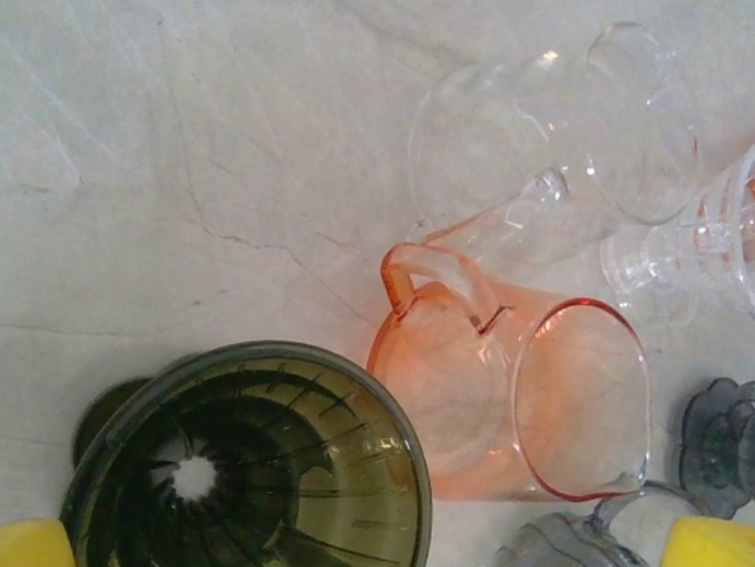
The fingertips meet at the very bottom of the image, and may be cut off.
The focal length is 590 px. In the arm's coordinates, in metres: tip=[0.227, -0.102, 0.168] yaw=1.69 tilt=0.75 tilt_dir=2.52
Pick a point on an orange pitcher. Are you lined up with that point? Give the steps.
Orange pitcher: at (471, 348)
Where the gripper would land if it went straight down: (157, 451)
Offset right in the image ~ 0.101 m
Offset up in the image ~ 0.036 m
Image right, in the arm's axes = (cos(yaw), sin(yaw)) = (cos(1.69), sin(1.69)) = (-0.119, 0.993)
Image up, in the arm's axes = (-sin(yaw), cos(yaw)) = (-0.993, -0.119)
Move = offset right * image right + offset up * image up = 0.101 * (-0.119, 0.993) + 0.036 * (-0.993, -0.119) = (-0.048, 0.096) m
Target = tip + move = (0.227, -0.102) + (-0.048, 0.096) = (0.179, -0.006) m
Length of the move = sqrt((-0.048)**2 + 0.096**2) = 0.107 m
Lined up (within 0.02 m)? 0.107 >= 0.02, so no
